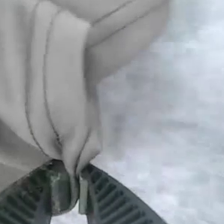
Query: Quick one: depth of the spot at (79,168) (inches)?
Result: About 5.3 inches
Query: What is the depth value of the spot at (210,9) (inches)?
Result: About 7.7 inches
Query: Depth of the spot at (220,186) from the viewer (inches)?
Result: About 9.0 inches
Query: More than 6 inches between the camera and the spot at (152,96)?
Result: Yes
